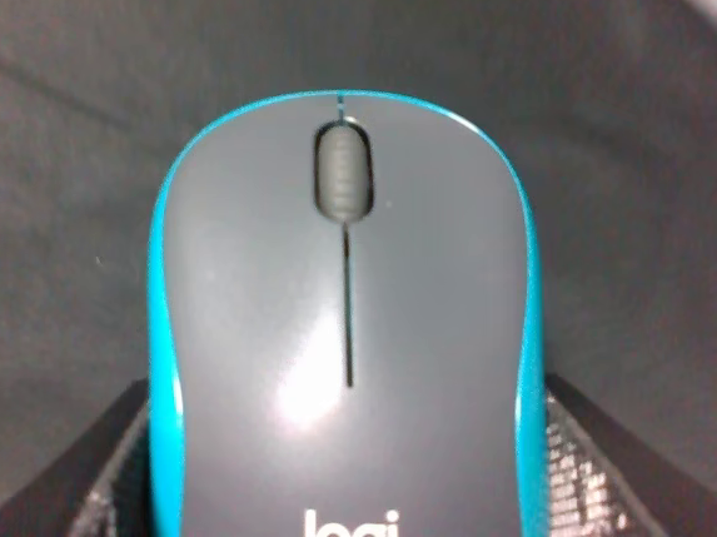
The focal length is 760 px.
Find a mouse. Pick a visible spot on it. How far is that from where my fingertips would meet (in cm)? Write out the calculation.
Where the fingertips would meet: at (334, 428), depth ~ 12.0 cm
Mouse: at (345, 283), depth ~ 10.2 cm
Forward = object depth - fingertip depth = 10.2 - 12.0 = -1.8 cm
Right of the fingertips ~ 0.1 cm
Down from the fingertips ~ -2.4 cm
Distance = sqrt(forward**2 + right**2 + down**2) = sqrt((-1.8)**2 + 0.1**2 + (-2.4)**2) = 3.0 cm
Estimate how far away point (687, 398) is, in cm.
17.1
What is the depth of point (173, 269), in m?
0.108
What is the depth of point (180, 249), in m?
0.109
